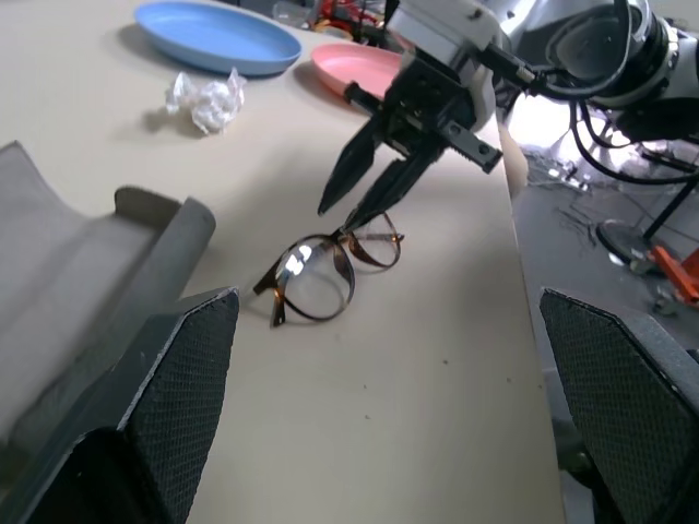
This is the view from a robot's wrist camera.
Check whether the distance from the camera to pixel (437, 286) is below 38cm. Yes
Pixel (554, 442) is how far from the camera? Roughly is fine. It's about 21cm away.
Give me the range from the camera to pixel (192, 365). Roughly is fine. Around 8cm.
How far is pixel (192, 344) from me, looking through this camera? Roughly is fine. About 8cm.
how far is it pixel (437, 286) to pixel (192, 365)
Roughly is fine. Best guess: 22cm.
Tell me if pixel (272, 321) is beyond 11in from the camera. No
